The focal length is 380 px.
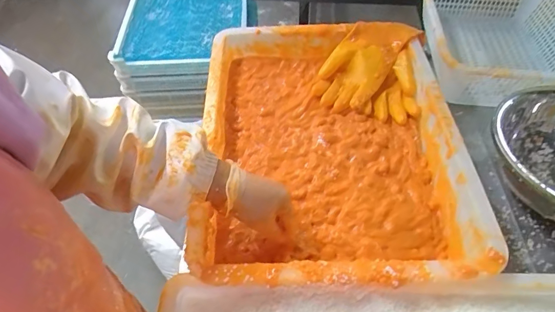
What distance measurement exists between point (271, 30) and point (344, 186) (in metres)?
0.35

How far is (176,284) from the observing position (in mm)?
439

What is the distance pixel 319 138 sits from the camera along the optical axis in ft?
2.05

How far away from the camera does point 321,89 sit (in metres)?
0.69

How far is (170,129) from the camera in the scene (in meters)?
0.40

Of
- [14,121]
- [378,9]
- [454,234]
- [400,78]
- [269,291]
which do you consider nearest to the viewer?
[14,121]

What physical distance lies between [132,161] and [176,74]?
0.77 meters

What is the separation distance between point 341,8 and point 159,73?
64.8 cm

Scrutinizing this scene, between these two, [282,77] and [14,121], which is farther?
[282,77]

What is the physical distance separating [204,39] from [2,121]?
1.02 m

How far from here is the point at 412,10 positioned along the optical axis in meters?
1.23

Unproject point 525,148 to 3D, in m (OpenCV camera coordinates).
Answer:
(0.475, -0.014, 0.726)

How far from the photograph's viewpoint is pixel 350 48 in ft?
2.44

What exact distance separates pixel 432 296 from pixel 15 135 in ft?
1.49

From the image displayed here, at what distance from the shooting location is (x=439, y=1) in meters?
1.03

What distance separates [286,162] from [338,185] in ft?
0.30

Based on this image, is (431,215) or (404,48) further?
(404,48)

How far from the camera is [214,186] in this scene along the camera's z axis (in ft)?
1.35

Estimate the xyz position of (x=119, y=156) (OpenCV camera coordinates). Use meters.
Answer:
(-0.157, 0.000, 0.378)

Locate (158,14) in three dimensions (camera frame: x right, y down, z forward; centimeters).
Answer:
(-43.4, -51.6, 138.1)

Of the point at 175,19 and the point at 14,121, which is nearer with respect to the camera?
the point at 14,121

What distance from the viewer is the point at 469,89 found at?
0.76 m

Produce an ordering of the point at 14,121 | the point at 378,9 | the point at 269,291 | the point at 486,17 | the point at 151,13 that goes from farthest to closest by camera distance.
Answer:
the point at 151,13
the point at 378,9
the point at 486,17
the point at 269,291
the point at 14,121
